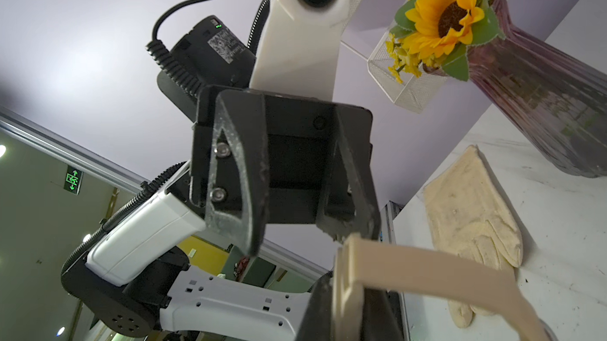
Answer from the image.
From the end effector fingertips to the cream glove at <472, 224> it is 38.4 cm.
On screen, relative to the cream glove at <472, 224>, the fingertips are lower.
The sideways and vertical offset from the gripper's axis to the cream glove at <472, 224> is 18.3 cm right and 21.8 cm down.
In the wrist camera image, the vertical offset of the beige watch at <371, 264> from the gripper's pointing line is 2.5 cm up.
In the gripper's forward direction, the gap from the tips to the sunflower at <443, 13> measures 21.5 cm.
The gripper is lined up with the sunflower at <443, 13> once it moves 8.7 cm right and 5.6 cm up.
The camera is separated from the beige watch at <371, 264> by 7.5 cm.
